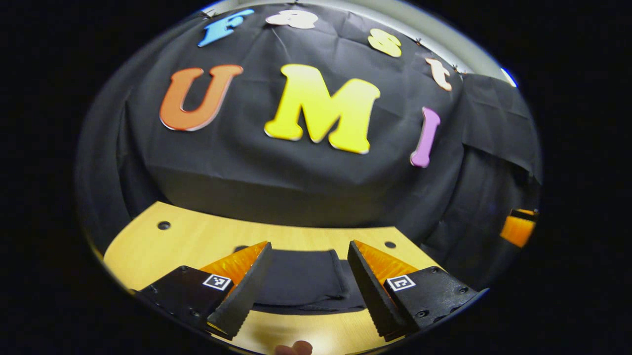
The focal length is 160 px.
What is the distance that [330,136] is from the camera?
47.3 cm

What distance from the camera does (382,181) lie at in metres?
0.56

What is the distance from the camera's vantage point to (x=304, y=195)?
0.52 metres

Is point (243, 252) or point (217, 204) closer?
point (243, 252)

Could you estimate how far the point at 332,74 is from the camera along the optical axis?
1.360 feet

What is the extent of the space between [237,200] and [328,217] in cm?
33.8

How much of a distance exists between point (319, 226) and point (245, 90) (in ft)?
2.03

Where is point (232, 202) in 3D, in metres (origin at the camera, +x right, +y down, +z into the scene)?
(-0.290, 0.085, 0.495)

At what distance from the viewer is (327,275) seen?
326 mm

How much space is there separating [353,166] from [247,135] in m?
0.36

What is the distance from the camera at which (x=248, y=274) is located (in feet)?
0.26

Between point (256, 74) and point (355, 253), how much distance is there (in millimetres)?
599

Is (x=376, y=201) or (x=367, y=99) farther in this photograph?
(x=376, y=201)

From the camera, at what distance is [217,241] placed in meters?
0.38

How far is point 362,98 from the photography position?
17.69 inches

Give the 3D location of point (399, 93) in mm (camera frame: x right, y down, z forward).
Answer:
(321, -380, 452)

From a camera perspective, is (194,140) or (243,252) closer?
(243,252)
